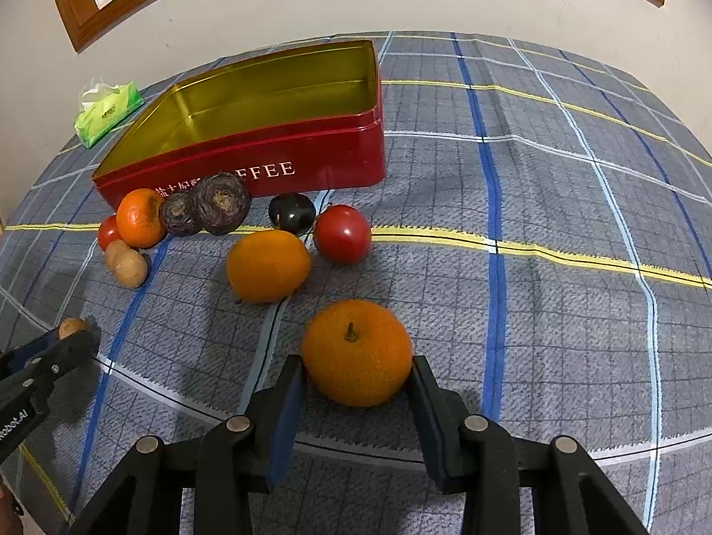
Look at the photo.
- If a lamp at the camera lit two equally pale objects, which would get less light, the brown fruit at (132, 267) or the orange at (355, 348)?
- the brown fruit
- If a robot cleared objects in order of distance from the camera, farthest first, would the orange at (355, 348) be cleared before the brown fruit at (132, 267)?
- no
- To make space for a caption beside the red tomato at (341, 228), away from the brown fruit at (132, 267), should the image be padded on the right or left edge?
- right
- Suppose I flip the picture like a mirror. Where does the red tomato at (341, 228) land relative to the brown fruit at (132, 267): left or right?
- left
